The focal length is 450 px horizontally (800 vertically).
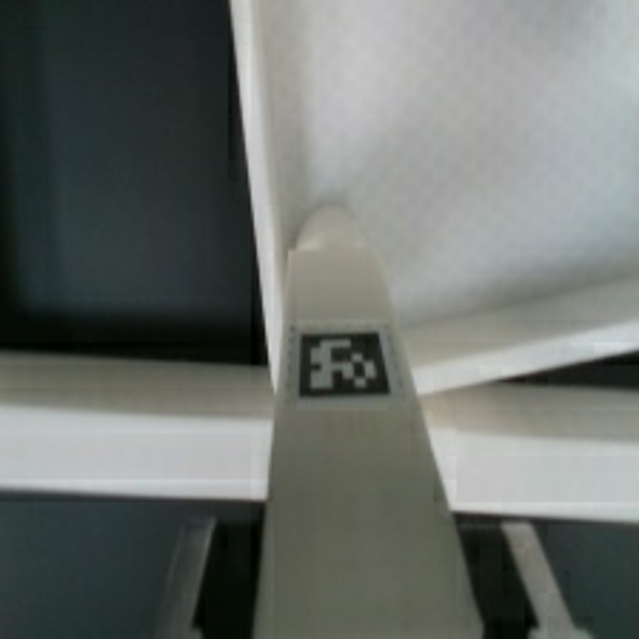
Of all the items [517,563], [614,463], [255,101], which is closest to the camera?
[517,563]

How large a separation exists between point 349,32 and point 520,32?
66 mm

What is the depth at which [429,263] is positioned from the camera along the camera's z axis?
19.3 centimetres

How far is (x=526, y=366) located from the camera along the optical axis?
0.174 m

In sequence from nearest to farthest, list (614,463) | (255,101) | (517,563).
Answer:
(517,563) → (255,101) → (614,463)

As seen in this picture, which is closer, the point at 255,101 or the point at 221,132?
the point at 255,101

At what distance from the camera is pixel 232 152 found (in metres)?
0.188

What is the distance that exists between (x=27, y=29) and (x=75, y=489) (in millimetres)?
106

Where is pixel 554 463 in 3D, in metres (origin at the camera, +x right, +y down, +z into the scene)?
(0.092, 0.034, 0.181)

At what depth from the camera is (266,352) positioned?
0.673 ft

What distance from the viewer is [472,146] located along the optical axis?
0.183 m

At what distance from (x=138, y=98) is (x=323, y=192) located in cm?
7.9

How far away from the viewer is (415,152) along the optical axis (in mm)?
184

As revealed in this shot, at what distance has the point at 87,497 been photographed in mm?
222

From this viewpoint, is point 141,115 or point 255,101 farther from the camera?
point 141,115

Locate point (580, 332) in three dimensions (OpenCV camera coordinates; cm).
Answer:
(10.1, 0.4, 17.8)

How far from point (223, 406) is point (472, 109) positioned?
0.399 feet

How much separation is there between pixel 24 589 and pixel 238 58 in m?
0.194

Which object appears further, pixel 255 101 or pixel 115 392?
pixel 115 392

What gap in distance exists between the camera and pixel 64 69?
0.183m

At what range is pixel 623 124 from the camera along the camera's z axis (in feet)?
0.596

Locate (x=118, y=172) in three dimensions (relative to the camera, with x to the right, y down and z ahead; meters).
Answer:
(-0.087, -0.034, 0.190)

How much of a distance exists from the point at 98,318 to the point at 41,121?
5.1 centimetres
